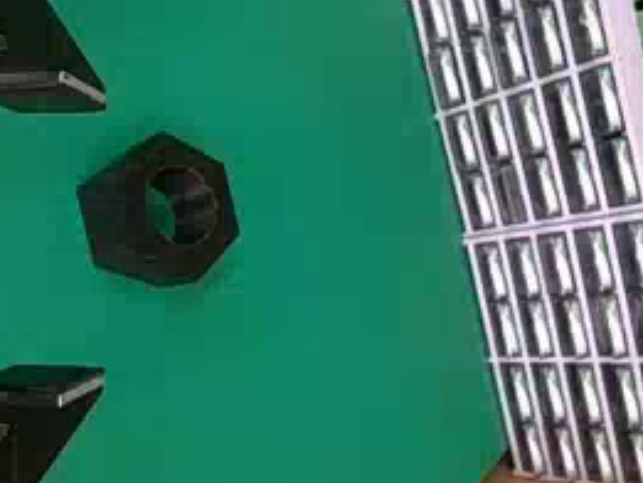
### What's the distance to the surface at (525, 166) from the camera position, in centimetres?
62.3 centimetres

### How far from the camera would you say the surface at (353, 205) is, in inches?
21.3 inches

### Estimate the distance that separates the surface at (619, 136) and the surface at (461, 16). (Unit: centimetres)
23.4 centimetres

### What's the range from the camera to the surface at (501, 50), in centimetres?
61.6 centimetres

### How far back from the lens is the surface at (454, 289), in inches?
26.1 inches

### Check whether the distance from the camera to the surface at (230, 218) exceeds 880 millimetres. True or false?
false

